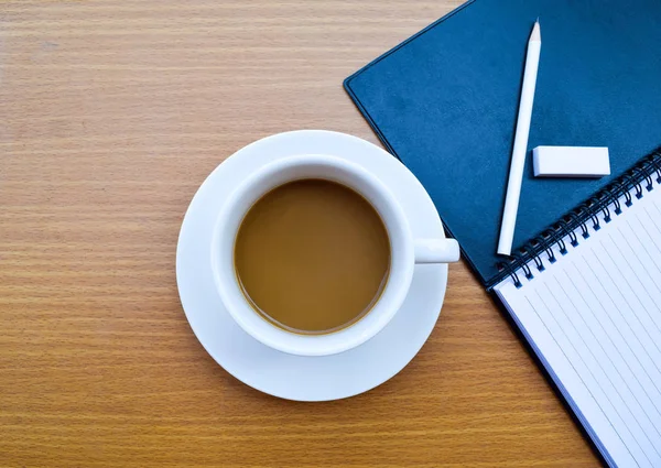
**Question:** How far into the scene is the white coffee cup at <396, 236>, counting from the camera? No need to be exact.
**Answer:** 39 cm.

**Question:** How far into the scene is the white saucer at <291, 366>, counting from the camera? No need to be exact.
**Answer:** 42 cm.

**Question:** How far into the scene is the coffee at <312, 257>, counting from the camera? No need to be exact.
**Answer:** 42 cm.

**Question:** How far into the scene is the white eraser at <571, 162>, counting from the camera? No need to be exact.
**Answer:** 45 cm.

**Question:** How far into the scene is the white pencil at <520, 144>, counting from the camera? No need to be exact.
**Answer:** 44 cm.

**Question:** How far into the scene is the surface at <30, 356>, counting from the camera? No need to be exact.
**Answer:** 43 cm.

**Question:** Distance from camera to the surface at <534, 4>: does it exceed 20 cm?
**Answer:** Yes.

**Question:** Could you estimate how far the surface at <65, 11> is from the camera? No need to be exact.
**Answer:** 44 cm.

